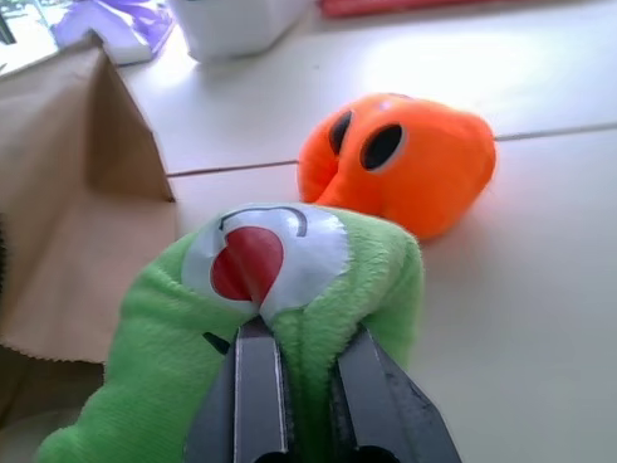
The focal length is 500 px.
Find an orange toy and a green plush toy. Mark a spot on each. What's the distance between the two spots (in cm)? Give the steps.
Orange toy: at (407, 161), depth ≈ 19.3 cm
Green plush toy: at (322, 271), depth ≈ 9.1 cm
Difference in the image plane ≈ 6.8 cm
Depth difference = 19.3 - 9.1 = 10.2 cm
Total distance = √(difference in the image plane² + depth difference²) = √(6.8² + 10.2²) = 12.3 cm
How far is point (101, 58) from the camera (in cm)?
22.2
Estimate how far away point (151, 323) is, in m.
0.113
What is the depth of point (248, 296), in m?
0.101
